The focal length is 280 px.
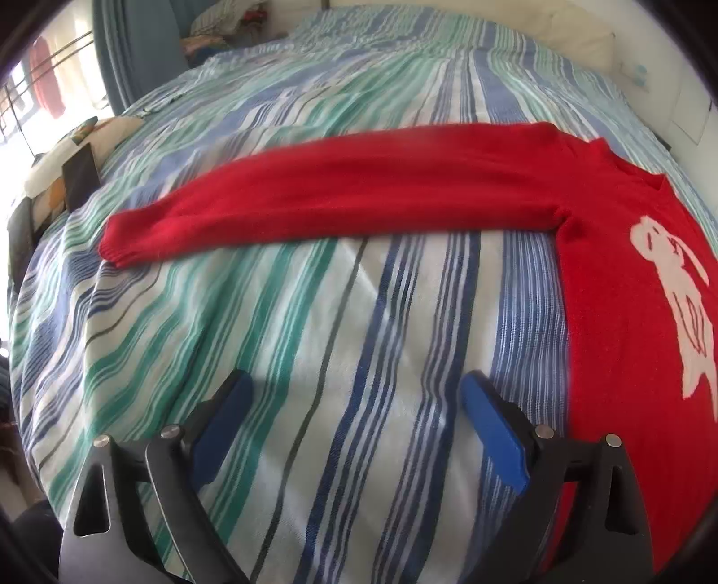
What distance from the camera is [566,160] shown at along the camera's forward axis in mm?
171

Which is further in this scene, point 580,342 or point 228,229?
point 228,229

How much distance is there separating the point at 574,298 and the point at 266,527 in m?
0.178

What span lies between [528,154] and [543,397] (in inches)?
7.70

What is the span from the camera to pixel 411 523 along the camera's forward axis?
0.073m

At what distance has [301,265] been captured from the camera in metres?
0.130

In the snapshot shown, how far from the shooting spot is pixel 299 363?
0.349 ft

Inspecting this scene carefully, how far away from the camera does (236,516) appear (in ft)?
0.240

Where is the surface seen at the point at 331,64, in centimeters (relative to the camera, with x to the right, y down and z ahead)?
(-4.3, -43.2, 37.8)

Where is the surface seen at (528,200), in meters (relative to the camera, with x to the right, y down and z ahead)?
(0.114, -0.064, 0.148)

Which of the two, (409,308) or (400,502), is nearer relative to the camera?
(400,502)

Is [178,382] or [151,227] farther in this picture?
[151,227]

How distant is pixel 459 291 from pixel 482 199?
7.0cm

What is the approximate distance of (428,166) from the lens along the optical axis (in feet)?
0.548

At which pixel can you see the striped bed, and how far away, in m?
(314, 315), 0.117 m

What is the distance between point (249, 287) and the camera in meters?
0.125

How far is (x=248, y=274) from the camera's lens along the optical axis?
0.129 m

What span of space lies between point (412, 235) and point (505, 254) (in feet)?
0.171
